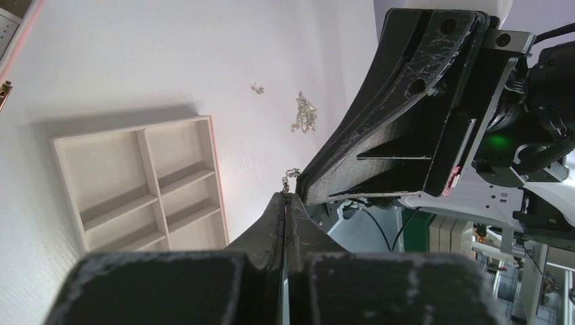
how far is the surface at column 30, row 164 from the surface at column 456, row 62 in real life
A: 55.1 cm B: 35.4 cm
B: 35.4 cm
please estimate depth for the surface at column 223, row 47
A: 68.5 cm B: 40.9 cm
B: 40.9 cm
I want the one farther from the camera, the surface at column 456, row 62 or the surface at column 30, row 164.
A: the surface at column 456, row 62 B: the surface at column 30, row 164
B: the surface at column 30, row 164
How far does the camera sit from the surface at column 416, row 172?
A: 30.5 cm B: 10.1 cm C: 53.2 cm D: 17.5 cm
D: 17.5 cm
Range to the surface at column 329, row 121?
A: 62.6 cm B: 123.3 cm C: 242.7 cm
A: 62.6 cm
